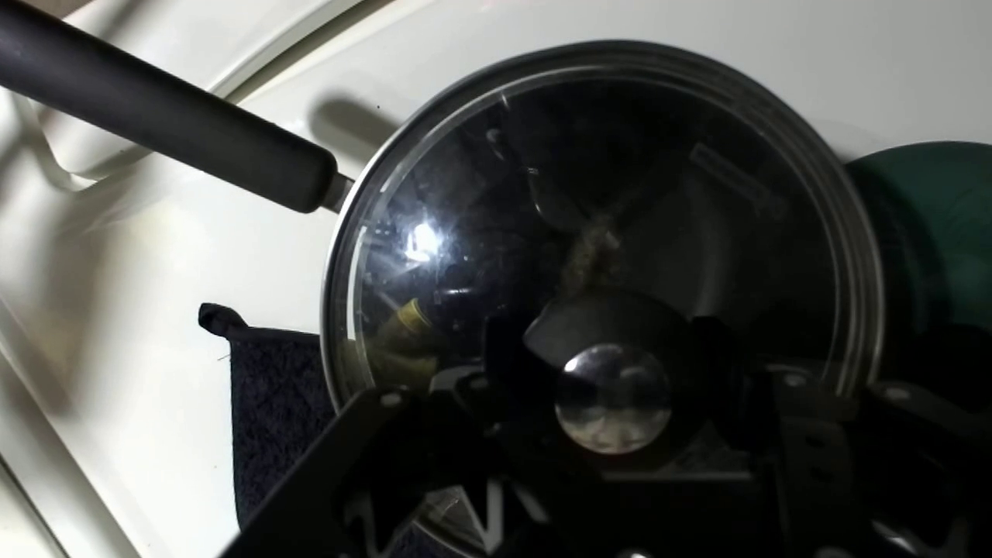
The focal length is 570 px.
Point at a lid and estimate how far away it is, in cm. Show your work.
Location: (607, 165)
Edge pixels: (339, 226), (863, 214)
Span in pixels = √((863 − 339)² + (226 − 214)²) = 524 px
Real span ≈ 17.4 cm
Distance = focal length × real span ÷ span in pixels = 570 × 17.4 ÷ 524 = 18.9 cm
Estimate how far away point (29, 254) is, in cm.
35.6
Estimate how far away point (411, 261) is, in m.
0.197
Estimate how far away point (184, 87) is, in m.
0.205
